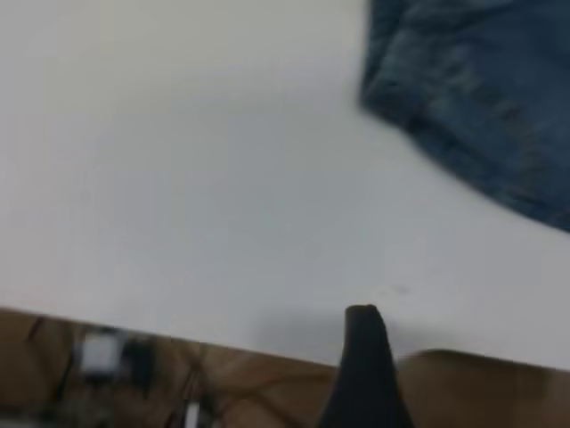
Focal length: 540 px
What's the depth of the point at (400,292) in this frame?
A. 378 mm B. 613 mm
A

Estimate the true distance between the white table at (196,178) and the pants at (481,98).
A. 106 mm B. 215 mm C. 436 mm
B

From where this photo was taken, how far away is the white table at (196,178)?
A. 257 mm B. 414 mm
B

